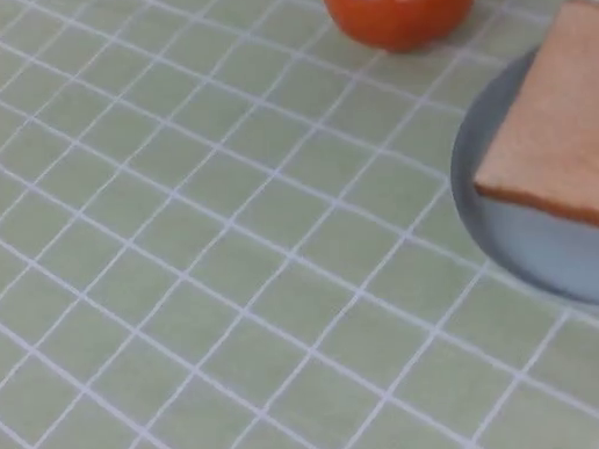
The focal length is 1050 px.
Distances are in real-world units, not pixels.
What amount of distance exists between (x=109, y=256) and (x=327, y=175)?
134 millimetres

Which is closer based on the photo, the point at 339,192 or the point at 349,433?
the point at 349,433

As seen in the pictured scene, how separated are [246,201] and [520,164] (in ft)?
0.527

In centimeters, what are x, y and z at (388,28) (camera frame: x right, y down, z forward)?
(4.9, -10.9, 59.0)

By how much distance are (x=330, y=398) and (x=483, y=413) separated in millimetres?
74

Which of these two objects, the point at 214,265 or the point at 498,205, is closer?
the point at 498,205

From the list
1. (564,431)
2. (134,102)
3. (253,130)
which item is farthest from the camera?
(134,102)

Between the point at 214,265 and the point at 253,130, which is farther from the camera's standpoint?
the point at 253,130

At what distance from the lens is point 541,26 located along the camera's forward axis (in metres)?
0.596

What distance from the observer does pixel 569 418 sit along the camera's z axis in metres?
0.447

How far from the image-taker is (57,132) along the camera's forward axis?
27.17 inches

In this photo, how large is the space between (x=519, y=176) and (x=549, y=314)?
0.227 feet

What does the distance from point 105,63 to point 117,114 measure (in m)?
0.058

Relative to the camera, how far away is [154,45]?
71.2cm

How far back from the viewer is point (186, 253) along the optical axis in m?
0.582

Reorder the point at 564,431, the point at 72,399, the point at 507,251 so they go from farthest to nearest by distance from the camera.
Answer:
the point at 72,399, the point at 507,251, the point at 564,431

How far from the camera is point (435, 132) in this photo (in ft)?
1.882

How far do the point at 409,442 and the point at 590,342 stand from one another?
0.301 ft

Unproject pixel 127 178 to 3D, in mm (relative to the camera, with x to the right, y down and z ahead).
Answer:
(-104, -28, 639)

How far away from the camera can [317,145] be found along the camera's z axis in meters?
0.600

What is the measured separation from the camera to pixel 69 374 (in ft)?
1.832

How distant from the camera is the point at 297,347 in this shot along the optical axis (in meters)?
0.517

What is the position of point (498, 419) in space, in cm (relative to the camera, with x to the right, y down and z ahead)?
(8.7, 8.6, 45.8)
